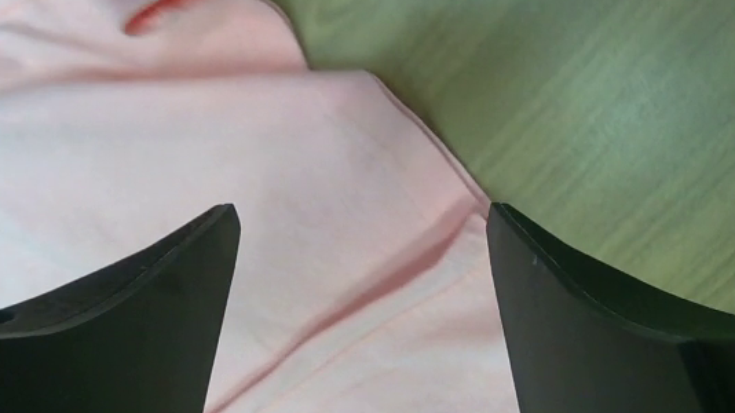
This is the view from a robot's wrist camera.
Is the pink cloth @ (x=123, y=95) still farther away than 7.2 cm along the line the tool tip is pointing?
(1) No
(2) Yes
2
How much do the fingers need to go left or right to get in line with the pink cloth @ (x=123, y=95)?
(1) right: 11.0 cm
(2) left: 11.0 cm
2
